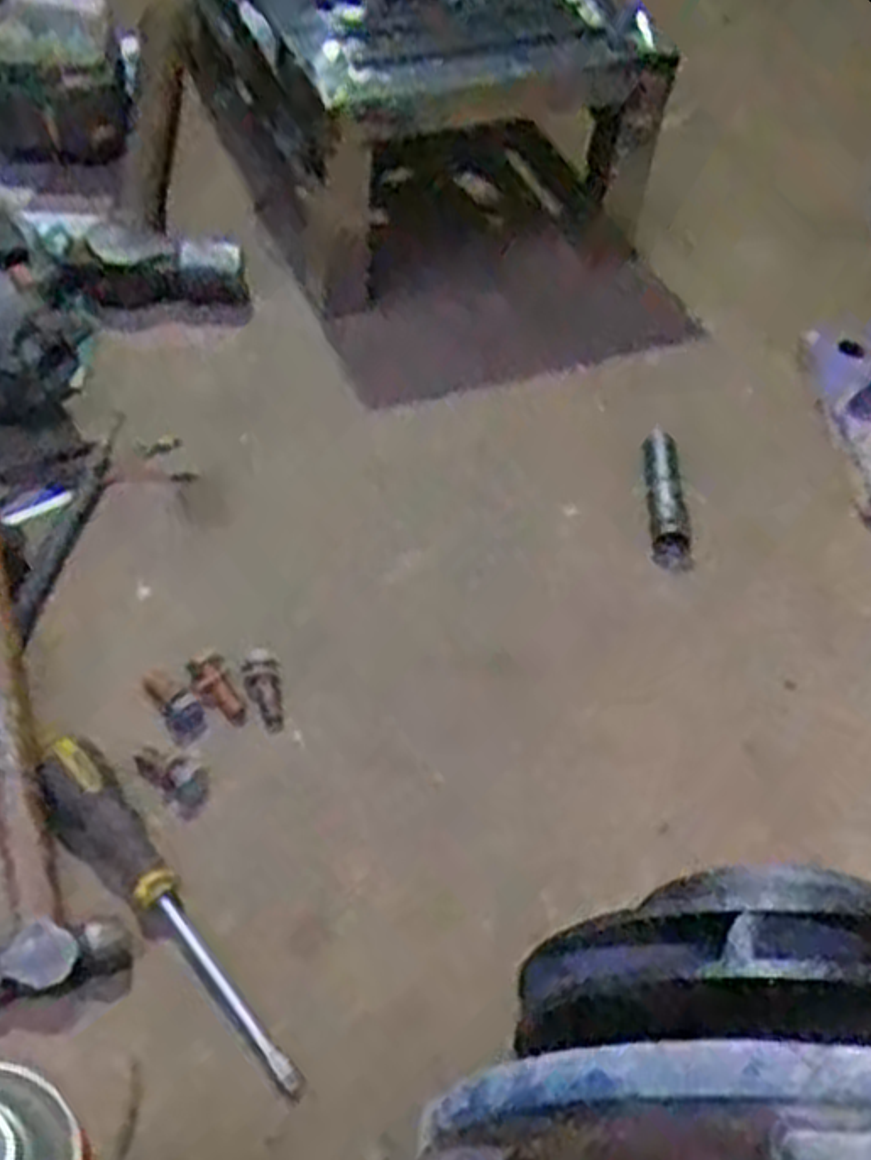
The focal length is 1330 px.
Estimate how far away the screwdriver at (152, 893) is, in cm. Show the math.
Edge pixels: (64, 735), (285, 1098)
Physical span across the view ≈ 18.4 cm
Span in the image = √((285 − 64)² + (1098 − 735)²) = 425 px
Distance = focal length × physical span / span in the image = 1330 × 18.4 / 425 = 57.6 cm
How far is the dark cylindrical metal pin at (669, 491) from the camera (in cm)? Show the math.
Edge pixels: (658, 428), (675, 570)
Physical span across the view ≈ 8.3 cm
Span in the image = √((675 − 658)² + (570 − 428)²) = 143 px
Distance = focal length × physical span / span in the image = 1330 × 8.3 / 143 = 77.2 cm
